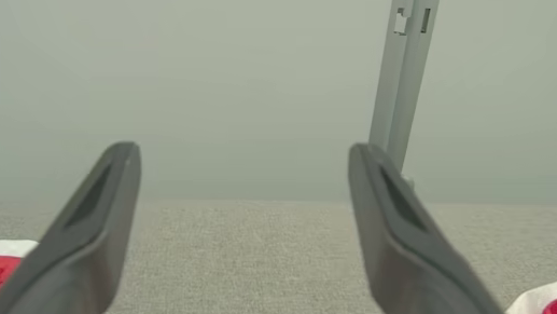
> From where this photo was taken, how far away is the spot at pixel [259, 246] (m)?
Around 0.413 m.
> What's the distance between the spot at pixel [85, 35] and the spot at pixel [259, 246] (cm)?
Around 41.6 cm.
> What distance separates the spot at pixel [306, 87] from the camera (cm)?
Approximately 74.2 cm.
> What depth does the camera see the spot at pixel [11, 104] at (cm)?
The spot at pixel [11, 104] sits about 68.9 cm away.
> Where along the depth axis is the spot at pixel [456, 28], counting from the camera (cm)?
75.0 cm, roughly.
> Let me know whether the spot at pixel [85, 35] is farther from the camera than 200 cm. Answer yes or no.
no
